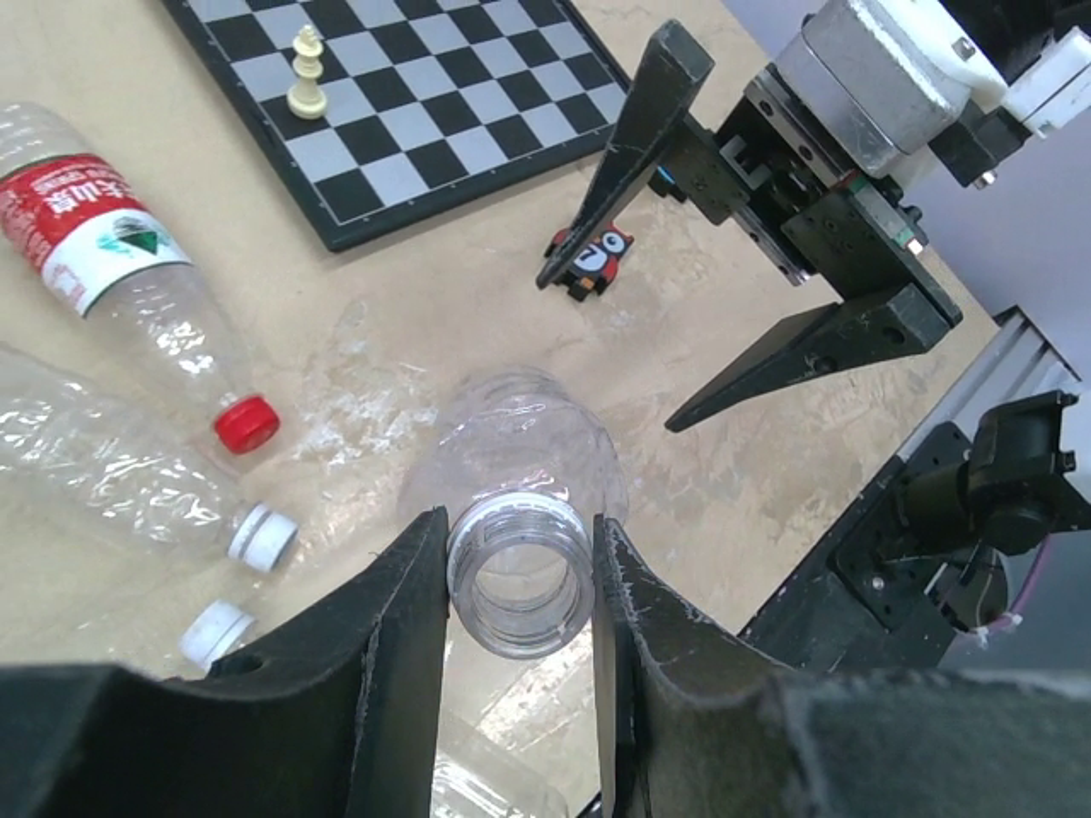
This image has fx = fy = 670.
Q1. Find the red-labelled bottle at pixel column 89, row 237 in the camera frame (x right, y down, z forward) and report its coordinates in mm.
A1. (-243, -92, 342)

